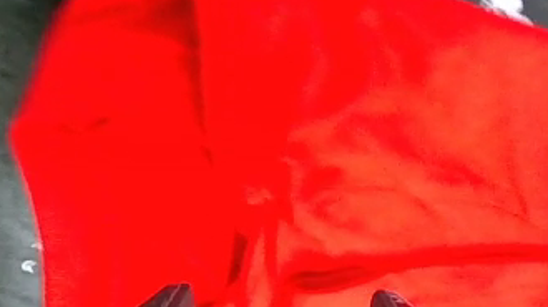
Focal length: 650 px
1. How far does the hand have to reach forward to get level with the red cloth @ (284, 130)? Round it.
3 inches
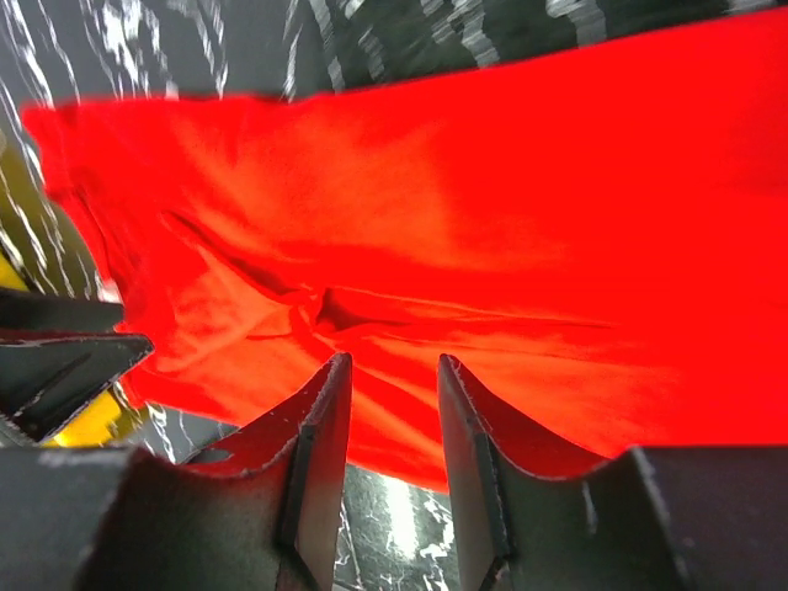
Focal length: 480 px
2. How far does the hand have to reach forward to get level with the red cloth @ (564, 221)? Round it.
3 inches
